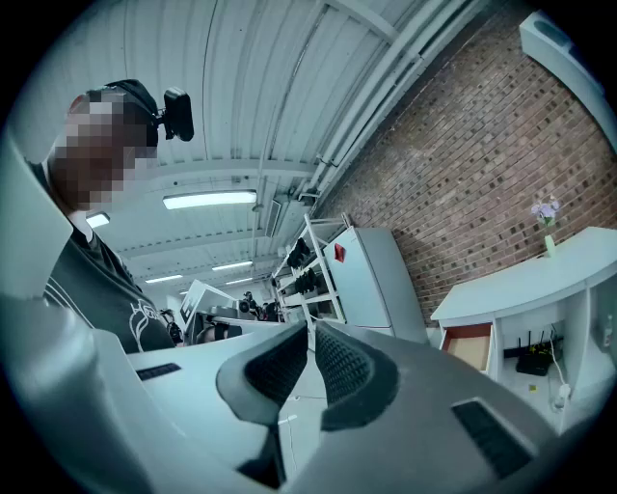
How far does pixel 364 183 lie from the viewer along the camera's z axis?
1.816 m

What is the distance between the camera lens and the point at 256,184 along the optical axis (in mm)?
2237

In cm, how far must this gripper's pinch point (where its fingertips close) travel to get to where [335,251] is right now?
136.4

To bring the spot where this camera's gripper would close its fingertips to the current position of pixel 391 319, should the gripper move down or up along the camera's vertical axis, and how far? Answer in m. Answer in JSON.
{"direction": "down", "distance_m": 0.550}

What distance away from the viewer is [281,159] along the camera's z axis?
2.028m

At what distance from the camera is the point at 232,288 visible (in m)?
4.258

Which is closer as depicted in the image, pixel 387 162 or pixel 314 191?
pixel 387 162

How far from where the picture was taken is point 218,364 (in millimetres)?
48

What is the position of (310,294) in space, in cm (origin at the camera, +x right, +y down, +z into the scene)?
(2.9, 76.4, 227.7)

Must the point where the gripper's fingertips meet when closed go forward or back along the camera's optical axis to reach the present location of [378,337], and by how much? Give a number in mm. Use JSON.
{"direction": "back", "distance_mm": 30}

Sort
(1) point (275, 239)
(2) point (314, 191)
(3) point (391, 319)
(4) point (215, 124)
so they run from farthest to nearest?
(1) point (275, 239) → (2) point (314, 191) → (4) point (215, 124) → (3) point (391, 319)

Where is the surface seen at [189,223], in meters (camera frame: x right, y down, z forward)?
(-2.443, -0.489, 2.466)

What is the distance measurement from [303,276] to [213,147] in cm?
212.8

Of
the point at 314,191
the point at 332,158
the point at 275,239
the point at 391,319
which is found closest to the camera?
the point at 391,319

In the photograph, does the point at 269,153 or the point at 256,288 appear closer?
the point at 269,153

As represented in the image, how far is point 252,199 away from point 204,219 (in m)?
1.399

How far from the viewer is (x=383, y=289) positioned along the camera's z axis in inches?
44.18

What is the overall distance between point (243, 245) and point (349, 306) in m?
3.480

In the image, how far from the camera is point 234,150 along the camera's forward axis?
1.611 metres

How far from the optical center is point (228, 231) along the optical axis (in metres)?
3.208

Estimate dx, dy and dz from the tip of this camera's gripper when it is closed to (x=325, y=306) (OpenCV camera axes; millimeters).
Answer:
(302, 1018, 2416)

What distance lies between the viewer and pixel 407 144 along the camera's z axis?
46.94 inches

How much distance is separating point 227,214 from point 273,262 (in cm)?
234.7

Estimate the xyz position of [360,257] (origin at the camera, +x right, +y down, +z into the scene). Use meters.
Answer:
(0.440, 0.085, 1.215)

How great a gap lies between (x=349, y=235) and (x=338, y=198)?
1.260 meters

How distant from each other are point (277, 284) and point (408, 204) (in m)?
3.597

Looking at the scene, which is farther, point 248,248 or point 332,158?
point 248,248
